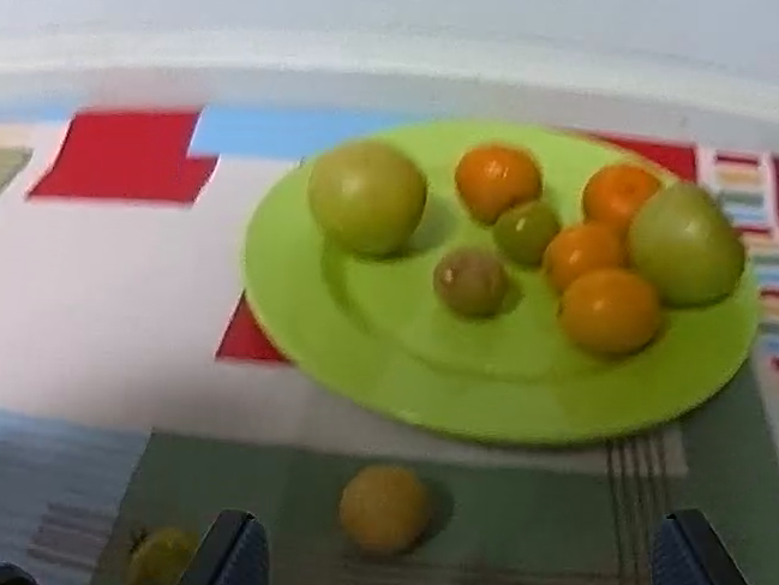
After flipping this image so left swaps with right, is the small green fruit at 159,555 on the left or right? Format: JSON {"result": "right"}
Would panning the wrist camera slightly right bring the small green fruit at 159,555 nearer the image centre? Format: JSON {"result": "no"}
